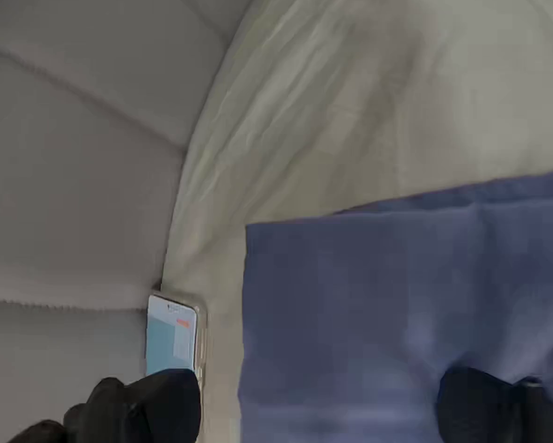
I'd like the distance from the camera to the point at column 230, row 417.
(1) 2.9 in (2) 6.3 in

(2)

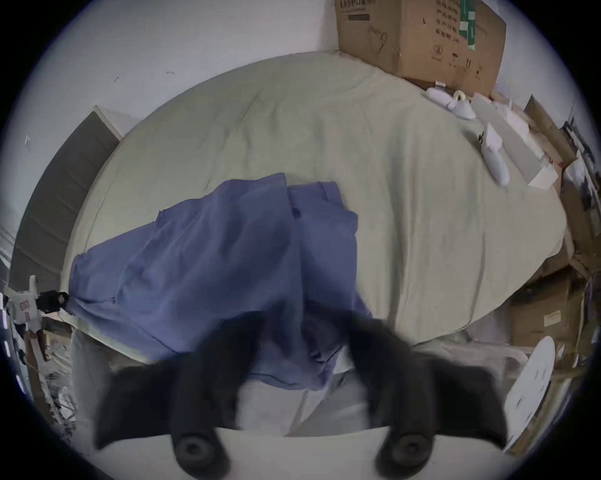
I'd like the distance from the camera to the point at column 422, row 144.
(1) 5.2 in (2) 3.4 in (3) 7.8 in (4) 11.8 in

(3)

